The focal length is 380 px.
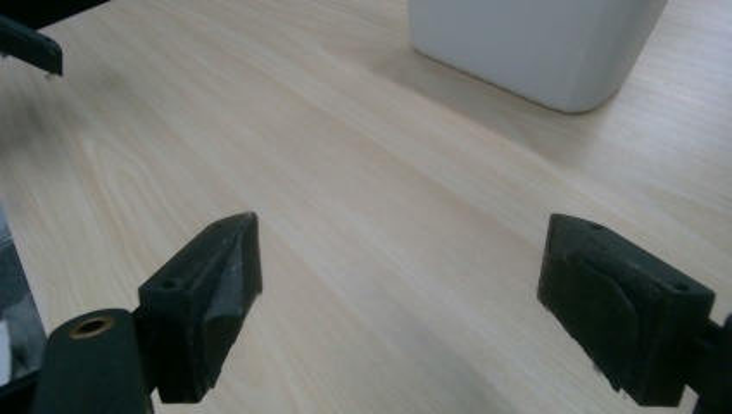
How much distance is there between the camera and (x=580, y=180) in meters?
0.19

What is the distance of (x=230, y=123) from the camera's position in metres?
0.26

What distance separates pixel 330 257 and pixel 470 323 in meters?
0.07

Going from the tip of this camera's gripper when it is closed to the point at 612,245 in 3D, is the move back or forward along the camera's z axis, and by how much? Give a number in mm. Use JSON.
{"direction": "back", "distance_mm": 36}

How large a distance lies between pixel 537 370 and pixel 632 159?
5.01 inches

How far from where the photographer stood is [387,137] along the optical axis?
0.23m

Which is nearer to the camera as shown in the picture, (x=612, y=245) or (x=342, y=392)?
(x=612, y=245)

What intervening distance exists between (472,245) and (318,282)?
7.4 centimetres

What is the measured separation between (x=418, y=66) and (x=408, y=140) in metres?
0.08

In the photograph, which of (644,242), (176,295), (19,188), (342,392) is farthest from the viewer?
(19,188)

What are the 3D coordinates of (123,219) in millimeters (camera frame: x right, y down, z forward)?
(-138, 8, 213)

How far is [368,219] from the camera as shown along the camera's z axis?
0.19 metres

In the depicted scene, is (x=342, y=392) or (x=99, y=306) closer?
(x=342, y=392)

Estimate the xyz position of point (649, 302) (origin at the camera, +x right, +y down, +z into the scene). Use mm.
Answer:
(50, 17, 66)

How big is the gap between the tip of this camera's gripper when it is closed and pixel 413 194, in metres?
0.09

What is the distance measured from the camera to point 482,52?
0.23 metres

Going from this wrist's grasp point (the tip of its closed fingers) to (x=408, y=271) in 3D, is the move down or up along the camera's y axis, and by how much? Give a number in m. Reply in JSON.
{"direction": "down", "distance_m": 0.023}

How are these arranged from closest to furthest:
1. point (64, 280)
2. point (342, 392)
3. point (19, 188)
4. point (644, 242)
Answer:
point (342, 392) → point (644, 242) → point (64, 280) → point (19, 188)

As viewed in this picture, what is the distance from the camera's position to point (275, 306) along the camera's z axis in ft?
0.56

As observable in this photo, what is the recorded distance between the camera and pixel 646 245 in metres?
0.17

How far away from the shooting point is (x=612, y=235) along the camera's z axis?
82mm

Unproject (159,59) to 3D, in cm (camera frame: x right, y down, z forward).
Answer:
(-17.7, -12.7, 32.1)

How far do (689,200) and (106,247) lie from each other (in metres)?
0.30

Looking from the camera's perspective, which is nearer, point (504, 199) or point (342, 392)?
point (342, 392)

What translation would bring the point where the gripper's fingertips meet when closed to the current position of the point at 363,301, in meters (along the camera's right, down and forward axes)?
(-0.010, 0.035, 0.055)

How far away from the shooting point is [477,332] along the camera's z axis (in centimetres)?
15.3

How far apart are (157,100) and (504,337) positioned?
284 mm
